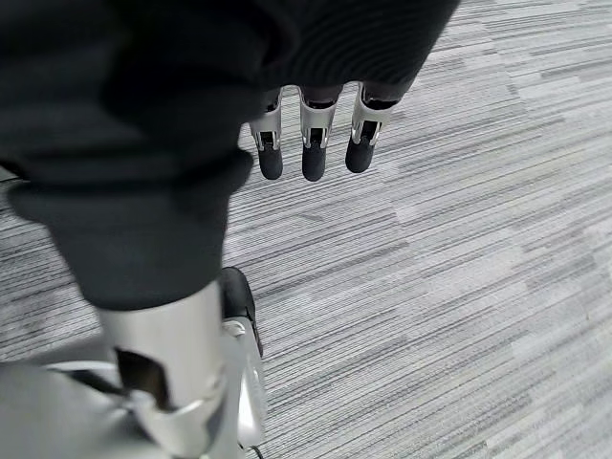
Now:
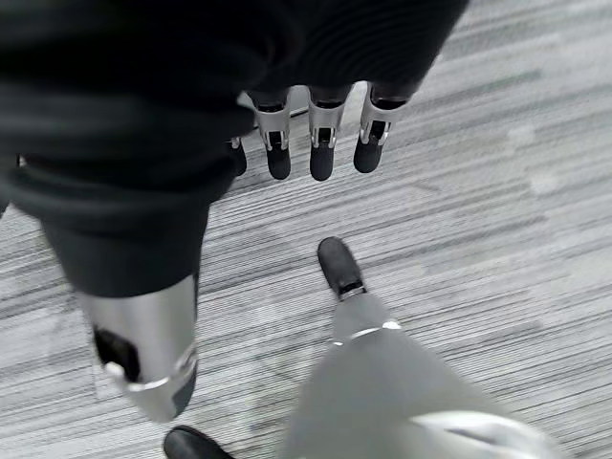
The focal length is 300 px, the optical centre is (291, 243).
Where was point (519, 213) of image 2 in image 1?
[388, 240]
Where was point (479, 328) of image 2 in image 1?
[357, 348]
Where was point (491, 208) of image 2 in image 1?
[366, 237]
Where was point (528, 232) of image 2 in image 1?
[395, 257]
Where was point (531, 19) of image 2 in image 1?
hidden
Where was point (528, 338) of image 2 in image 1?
[396, 352]
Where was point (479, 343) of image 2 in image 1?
[357, 362]
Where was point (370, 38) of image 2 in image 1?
on the gripper
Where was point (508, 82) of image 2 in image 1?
hidden
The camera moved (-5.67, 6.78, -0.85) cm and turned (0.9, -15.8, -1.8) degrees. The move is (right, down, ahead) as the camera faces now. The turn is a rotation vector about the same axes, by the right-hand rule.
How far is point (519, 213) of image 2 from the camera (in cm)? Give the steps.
Match in image 1: (388, 240)
Lens distortion: small
Corrected for the turn = (388, 240) rotated by (-0.9, 15.8, 1.8) degrees = (491, 250)
Shift in y = 250 - 213 = 37 px
Pixels from centre = 250 - 243 = 7 px
Depth = (focal length * move down - pixels from centre * move ahead) / shift = (300 * 6.78 - 7 * (-0.85)) / 37 = (2034 - (-5.95)) / 37 = 2039.95 / 37 = 55.1 cm
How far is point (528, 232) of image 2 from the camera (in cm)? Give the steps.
Match in image 1: (395, 257)
Lens distortion: small
Corrected for the turn = (395, 257) rotated by (-0.9, 15.8, 1.8) degrees = (500, 269)
Shift in y = 269 - 232 = 37 px
Pixels from centre = 269 - 243 = 26 px
Depth = (focal length * move down - pixels from centre * move ahead) / shift = (300 * 6.78 - 26 * (-0.85)) / 37 = (2034 - (-22.1)) / 37 = 2056.1 / 37 = 55.6 cm
